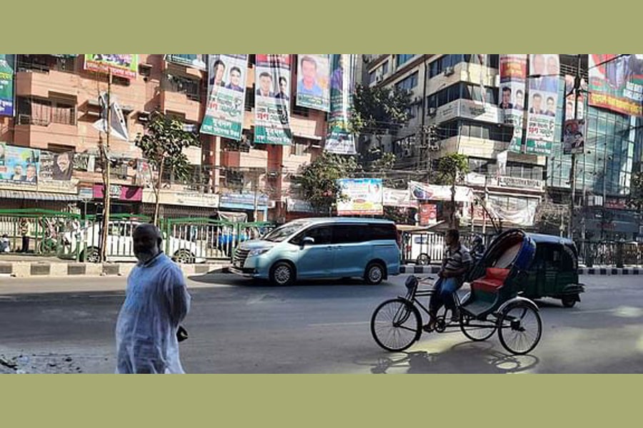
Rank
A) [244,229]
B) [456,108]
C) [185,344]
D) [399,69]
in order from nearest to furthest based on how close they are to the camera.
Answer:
[185,344], [244,229], [456,108], [399,69]

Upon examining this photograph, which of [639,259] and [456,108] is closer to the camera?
[639,259]

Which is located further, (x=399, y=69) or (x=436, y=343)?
(x=399, y=69)

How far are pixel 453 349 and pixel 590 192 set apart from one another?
138 ft

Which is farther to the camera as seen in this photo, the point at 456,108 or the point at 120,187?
the point at 456,108

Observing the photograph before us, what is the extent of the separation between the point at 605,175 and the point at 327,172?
87.6ft

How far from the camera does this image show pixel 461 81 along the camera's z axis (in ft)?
128

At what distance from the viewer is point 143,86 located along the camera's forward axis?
30922 mm

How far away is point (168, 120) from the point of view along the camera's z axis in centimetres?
2283

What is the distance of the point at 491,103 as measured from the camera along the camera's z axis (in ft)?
133

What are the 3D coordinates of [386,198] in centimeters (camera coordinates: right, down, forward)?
(382, -90, 2980)

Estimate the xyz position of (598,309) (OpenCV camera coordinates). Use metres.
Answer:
(5.81, 2.00, 10.70)

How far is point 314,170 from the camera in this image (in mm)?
32906

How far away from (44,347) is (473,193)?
99.4 feet

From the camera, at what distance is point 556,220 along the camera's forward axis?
36688 mm

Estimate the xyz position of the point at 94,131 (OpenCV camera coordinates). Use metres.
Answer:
(-13.09, -4.76, 29.42)

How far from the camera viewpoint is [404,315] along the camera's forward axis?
635 centimetres

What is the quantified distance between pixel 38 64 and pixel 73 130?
4.01 m

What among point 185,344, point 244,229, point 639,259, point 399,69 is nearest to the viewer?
point 185,344

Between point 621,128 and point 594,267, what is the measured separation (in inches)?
1153

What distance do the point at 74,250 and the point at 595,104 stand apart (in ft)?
138

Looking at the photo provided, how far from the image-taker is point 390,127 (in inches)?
1729

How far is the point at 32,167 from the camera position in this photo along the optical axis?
83.5ft
